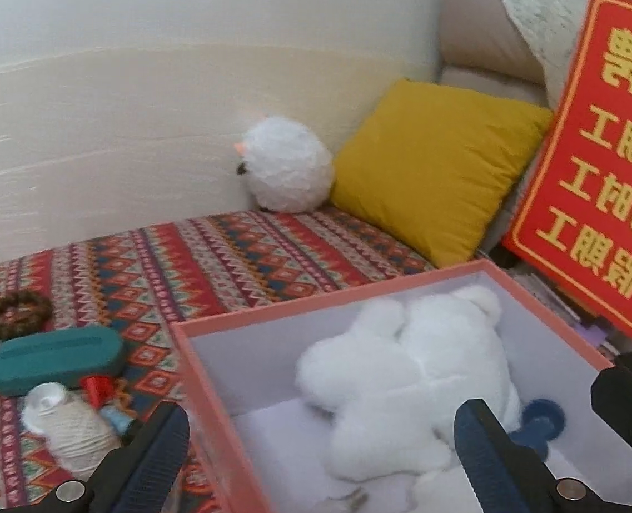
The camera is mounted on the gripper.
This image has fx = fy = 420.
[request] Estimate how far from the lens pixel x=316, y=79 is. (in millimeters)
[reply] 780 millimeters.
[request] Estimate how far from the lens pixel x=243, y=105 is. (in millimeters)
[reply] 724 millimeters.
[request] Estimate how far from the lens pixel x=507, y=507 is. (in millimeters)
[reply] 59 millimeters.
